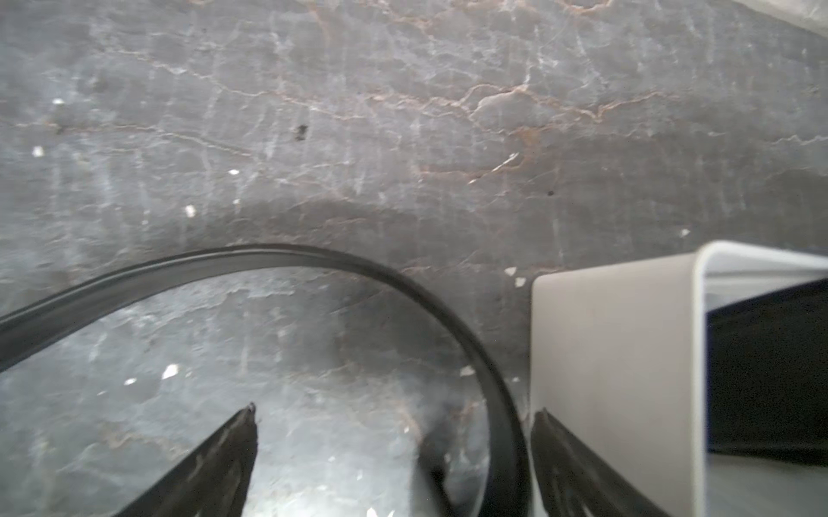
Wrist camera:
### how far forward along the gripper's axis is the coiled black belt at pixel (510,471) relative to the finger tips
1.9 cm forward.

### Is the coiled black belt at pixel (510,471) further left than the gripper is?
No.

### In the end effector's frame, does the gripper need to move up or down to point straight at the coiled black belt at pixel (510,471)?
Down.

